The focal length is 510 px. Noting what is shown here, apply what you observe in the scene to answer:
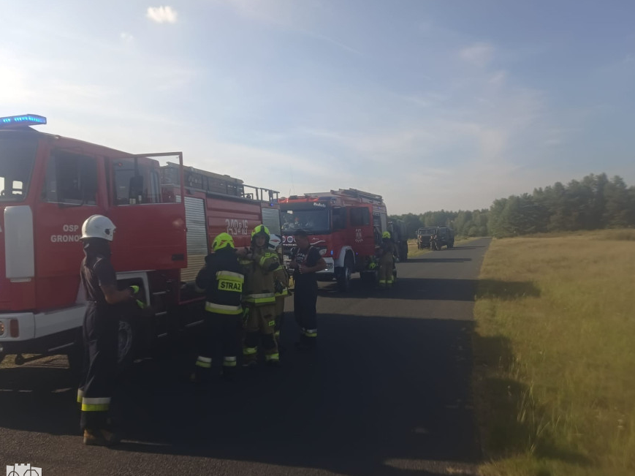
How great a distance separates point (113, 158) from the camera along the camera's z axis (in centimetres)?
675

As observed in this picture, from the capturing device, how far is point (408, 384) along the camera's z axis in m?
6.14

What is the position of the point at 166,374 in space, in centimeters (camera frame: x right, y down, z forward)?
(-196, 177, 664)

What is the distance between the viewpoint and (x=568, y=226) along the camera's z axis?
766 centimetres

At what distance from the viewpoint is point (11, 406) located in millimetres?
5456

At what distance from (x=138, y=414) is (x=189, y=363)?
2055 mm

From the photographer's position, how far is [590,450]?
13.5ft

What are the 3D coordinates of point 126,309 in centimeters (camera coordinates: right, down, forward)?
(-177, 66, 471)

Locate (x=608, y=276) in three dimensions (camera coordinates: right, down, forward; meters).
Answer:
(7.84, 1.04, 13.82)

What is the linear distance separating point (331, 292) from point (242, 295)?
30.0 ft

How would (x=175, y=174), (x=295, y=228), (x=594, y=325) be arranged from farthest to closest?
(x=295, y=228), (x=594, y=325), (x=175, y=174)

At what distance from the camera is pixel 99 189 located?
646 cm

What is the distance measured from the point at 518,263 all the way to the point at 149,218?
20.6 metres

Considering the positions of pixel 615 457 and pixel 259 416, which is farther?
pixel 259 416

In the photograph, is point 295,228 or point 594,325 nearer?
point 594,325

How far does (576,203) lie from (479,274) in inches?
541

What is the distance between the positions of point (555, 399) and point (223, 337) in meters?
3.75

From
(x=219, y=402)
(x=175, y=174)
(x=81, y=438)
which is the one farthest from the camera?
(x=175, y=174)

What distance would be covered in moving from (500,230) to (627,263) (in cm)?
277

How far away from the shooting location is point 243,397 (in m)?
5.65

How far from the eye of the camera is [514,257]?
1101 inches

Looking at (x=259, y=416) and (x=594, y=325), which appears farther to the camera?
(x=594, y=325)

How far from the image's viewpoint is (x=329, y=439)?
451 cm
